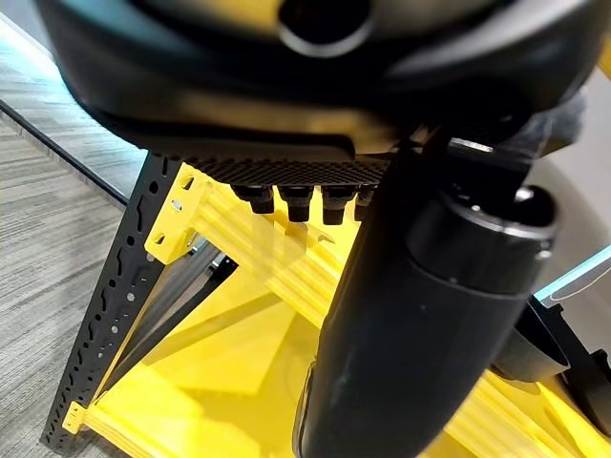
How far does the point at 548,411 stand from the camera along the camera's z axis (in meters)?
0.285

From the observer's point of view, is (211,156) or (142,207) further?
(142,207)

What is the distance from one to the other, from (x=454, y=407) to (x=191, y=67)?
0.088 meters

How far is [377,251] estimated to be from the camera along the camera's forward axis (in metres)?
0.064

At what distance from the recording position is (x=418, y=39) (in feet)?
0.133

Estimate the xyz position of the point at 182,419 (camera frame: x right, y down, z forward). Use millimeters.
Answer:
(-209, 268, 446)

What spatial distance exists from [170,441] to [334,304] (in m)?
0.485

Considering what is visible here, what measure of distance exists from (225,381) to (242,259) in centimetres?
37.7

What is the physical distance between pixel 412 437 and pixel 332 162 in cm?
7.2

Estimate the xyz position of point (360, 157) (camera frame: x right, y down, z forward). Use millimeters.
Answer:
(9, -19, 64)

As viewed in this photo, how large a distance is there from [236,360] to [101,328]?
0.875 ft

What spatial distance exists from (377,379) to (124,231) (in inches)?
10.57

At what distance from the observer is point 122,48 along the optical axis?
4.2 centimetres

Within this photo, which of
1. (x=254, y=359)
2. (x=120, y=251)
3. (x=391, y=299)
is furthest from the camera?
(x=254, y=359)

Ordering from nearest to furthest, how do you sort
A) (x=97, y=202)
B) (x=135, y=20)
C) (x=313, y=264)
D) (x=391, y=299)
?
(x=135, y=20) → (x=391, y=299) → (x=313, y=264) → (x=97, y=202)

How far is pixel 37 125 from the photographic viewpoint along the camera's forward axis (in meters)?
0.884

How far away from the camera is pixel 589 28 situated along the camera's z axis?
0.129ft

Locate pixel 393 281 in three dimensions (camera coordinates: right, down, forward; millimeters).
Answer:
(16, 8, 62)

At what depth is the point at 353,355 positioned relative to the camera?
71mm

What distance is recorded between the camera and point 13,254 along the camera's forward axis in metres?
0.621

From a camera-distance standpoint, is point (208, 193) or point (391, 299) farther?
point (208, 193)

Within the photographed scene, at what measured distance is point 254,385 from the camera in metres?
0.532
